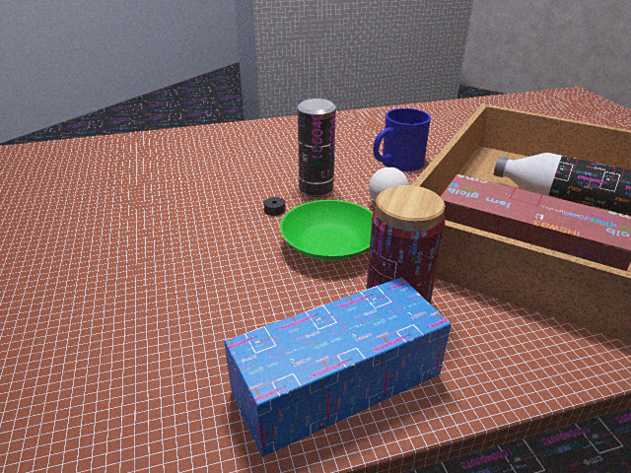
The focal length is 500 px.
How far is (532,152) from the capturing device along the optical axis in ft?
2.775

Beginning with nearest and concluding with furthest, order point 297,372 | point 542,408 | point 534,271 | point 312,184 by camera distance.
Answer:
point 297,372 < point 542,408 < point 534,271 < point 312,184

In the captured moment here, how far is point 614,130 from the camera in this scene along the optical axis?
767 millimetres

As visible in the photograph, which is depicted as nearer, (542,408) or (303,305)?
(542,408)

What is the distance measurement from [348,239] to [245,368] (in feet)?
0.948

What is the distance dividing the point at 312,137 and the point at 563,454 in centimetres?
94.1

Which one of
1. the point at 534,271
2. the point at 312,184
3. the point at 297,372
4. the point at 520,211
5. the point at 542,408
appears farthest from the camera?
the point at 312,184

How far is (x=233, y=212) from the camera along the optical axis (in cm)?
70.7

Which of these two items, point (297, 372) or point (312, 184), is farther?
point (312, 184)

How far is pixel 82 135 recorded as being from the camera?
2.549 m

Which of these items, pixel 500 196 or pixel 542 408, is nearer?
pixel 542 408

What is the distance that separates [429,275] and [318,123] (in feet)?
0.920

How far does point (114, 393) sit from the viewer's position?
0.452 m

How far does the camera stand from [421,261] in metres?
0.481

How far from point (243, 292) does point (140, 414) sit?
6.91 inches

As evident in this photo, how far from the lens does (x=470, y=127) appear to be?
2.576ft

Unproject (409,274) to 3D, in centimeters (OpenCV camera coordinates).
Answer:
(9.2, 3.7, 48.8)

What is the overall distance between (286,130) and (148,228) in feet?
1.229

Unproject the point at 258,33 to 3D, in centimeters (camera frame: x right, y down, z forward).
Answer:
(-21.0, -75.1, 185.3)

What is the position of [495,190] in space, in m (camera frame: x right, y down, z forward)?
(0.221, -0.056, 0.616)

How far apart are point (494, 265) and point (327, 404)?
250 mm

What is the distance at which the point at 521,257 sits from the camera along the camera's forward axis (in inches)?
20.46

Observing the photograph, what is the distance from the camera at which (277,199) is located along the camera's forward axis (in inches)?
27.98
